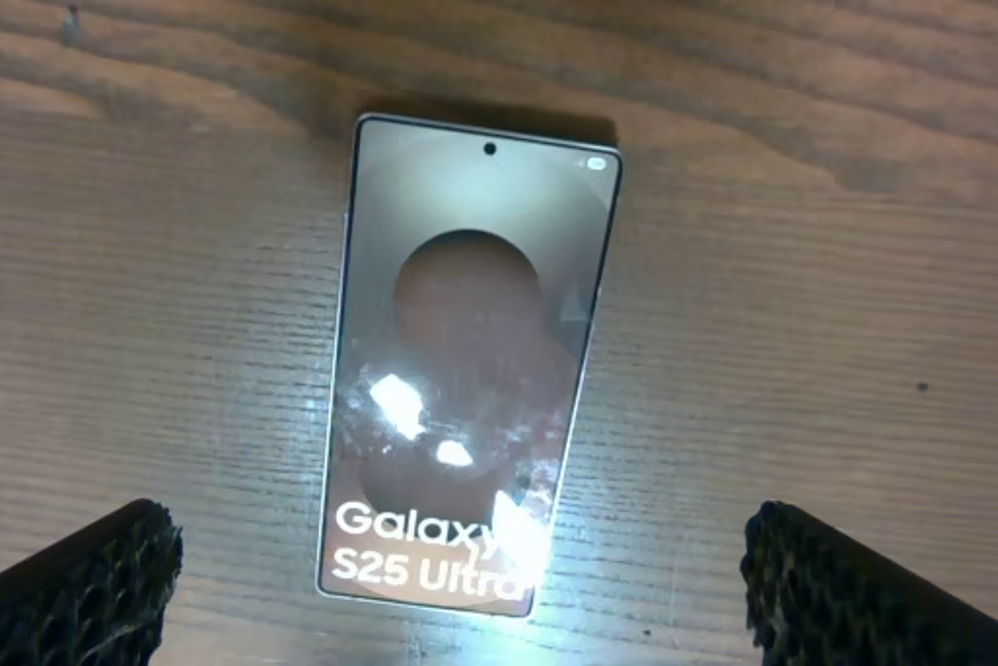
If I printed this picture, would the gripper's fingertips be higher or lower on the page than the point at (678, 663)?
Higher.
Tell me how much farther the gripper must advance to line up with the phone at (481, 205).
About 105 mm.
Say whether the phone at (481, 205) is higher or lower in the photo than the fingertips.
Higher.
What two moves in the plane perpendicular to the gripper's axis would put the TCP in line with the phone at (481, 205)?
5 mm to the right; 21 mm up.
